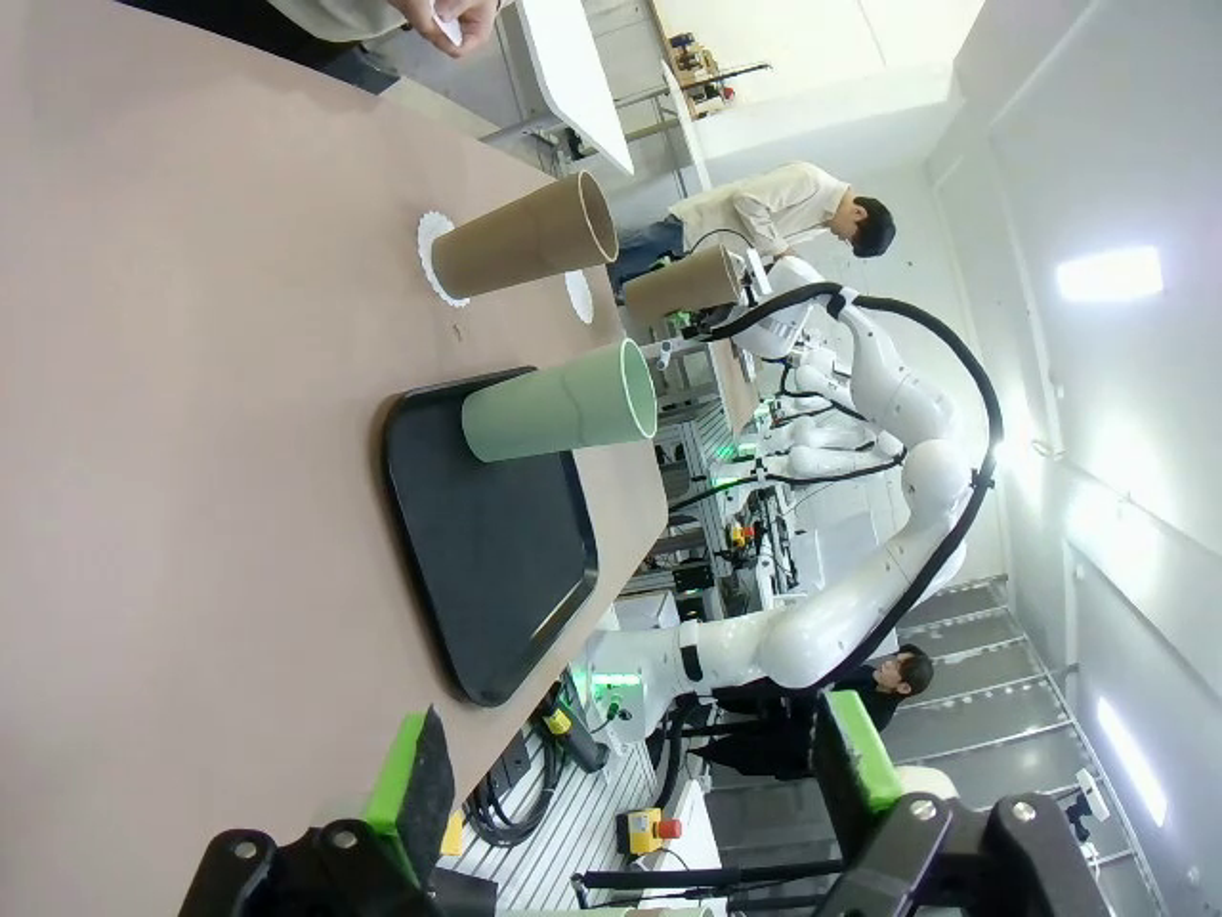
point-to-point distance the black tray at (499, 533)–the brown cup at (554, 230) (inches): 10.8
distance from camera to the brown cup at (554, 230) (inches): 22.0
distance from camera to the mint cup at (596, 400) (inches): 21.6
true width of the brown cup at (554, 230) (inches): 2.7
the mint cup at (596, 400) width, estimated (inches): 2.8
